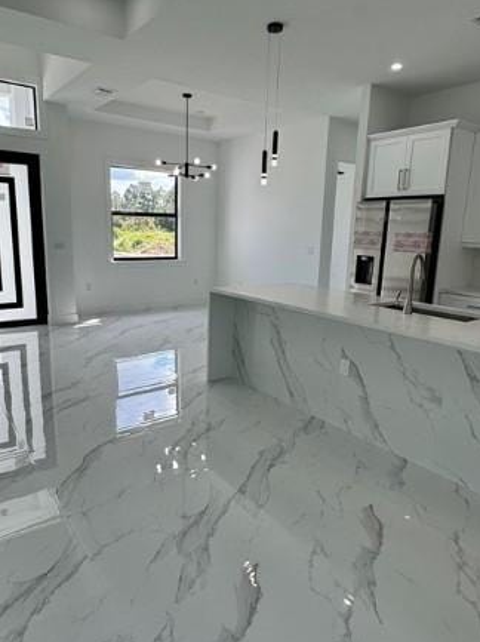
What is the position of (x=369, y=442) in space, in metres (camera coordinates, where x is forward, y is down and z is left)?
(3.11, 0.83, -0.87)

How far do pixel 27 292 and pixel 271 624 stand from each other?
5819 mm

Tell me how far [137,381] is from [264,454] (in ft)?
5.70

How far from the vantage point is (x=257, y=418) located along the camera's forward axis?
3.40 metres

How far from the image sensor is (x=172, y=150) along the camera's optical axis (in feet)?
25.1

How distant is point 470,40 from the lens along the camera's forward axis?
3.70 meters

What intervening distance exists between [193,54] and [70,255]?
3.41m

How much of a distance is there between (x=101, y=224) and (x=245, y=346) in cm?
414

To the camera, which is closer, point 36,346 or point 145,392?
point 145,392

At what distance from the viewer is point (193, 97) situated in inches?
237

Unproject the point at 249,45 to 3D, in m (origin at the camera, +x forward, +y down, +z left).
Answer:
(3.84, -2.30, -0.07)

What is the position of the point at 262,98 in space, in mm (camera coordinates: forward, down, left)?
(5403, -2610, -256)

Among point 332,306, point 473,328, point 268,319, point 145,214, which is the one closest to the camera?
point 473,328

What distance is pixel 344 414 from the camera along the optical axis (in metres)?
3.26

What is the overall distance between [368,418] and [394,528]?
950 mm

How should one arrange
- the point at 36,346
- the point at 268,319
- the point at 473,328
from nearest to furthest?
the point at 473,328 → the point at 268,319 → the point at 36,346

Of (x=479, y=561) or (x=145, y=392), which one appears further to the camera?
(x=145, y=392)

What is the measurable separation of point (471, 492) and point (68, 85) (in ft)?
18.3

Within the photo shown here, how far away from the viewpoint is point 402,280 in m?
4.66

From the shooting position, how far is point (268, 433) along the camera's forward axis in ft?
10.4

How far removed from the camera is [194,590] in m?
1.78

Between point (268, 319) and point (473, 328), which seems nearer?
point (473, 328)

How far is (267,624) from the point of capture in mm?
1651
